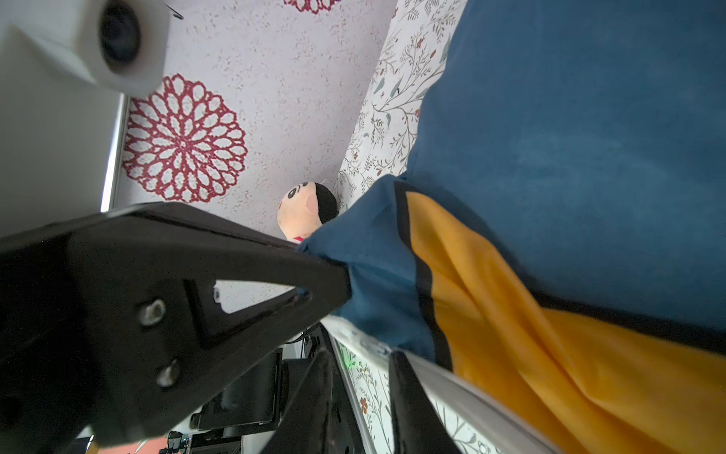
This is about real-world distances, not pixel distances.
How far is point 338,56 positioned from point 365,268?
50.3 centimetres

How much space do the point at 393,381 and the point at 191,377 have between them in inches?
2.49

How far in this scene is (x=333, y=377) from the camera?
344mm

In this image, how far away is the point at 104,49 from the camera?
0.07m

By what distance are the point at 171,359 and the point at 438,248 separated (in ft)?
0.32

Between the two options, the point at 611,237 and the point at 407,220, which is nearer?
the point at 611,237

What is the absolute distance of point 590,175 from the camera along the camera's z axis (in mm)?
77

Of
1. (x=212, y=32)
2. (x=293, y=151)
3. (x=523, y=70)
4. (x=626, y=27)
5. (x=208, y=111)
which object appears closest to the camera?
(x=626, y=27)

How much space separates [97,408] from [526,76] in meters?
0.17

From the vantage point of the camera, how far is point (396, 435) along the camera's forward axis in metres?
0.08

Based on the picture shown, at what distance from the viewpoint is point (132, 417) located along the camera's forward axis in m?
0.07

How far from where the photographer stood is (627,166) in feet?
0.23

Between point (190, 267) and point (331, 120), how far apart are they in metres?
0.51

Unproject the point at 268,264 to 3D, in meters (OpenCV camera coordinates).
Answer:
(-0.030, 0.013, 0.083)

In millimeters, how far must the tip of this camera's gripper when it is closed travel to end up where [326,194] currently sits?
387

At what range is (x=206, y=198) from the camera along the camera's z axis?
515 mm

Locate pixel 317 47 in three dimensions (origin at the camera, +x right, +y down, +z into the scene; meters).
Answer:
(-0.080, -0.304, 0.471)

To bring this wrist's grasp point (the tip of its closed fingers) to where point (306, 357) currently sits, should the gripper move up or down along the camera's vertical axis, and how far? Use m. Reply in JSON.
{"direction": "down", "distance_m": 0.144}

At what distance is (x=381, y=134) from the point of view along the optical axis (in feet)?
1.33

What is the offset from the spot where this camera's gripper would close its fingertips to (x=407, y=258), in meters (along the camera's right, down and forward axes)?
(0.017, -0.038, 0.000)

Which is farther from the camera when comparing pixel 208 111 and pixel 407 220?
pixel 208 111

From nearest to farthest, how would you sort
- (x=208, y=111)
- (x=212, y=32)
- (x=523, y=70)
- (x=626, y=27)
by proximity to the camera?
(x=626, y=27) → (x=523, y=70) → (x=212, y=32) → (x=208, y=111)

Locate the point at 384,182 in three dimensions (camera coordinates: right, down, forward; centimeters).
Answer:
(1.1, -1.7, 11.4)

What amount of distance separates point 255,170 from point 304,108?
155 millimetres

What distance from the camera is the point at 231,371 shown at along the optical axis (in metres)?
0.08

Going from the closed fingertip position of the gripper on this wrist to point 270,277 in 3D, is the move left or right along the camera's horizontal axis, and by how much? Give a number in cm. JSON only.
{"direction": "left", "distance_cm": 3.0}

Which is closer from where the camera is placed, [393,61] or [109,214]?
[109,214]
